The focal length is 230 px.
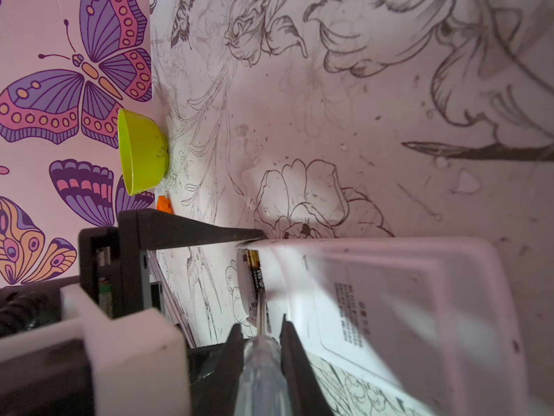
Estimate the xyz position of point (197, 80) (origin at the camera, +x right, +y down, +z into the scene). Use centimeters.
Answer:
(-7.9, -11.8, 22.5)

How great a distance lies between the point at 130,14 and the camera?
0.35 m

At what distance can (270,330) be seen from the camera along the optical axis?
0.15 metres

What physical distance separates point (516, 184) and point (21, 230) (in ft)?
1.93

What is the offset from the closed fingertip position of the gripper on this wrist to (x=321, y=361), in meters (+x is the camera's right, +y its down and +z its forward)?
(0.033, 0.036, 0.048)

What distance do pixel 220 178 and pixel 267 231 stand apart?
0.248 ft

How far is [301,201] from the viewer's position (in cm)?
13.9

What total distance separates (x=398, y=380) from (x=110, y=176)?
1.659 ft

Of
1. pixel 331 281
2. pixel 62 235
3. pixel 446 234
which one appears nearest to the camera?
pixel 446 234

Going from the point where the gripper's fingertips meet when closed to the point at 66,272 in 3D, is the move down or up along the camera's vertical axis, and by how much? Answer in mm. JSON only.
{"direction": "down", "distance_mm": 72}

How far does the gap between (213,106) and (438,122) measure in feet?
0.58

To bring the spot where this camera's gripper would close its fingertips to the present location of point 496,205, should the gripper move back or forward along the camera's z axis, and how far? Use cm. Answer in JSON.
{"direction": "back", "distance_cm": 1.9}

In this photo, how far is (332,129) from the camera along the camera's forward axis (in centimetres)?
11.6

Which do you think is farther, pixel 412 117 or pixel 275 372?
pixel 412 117

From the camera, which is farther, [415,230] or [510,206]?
[415,230]

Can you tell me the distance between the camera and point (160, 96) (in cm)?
32.3

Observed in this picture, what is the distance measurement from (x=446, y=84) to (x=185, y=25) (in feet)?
0.82

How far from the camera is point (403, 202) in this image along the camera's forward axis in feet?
0.32

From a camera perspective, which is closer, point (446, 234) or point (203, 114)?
point (446, 234)

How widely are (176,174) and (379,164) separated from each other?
0.902 feet

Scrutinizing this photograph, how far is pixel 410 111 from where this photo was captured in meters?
0.09

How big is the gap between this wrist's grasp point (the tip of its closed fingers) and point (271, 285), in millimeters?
52

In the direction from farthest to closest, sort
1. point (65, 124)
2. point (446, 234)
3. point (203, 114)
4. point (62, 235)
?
point (62, 235)
point (65, 124)
point (203, 114)
point (446, 234)

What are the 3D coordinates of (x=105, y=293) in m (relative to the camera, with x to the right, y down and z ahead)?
(-0.085, 0.039, 0.111)

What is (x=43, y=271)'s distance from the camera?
0.42 meters

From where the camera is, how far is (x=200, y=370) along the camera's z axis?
0.531 feet

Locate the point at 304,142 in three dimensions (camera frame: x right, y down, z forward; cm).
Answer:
(1.5, -3.4, 13.0)
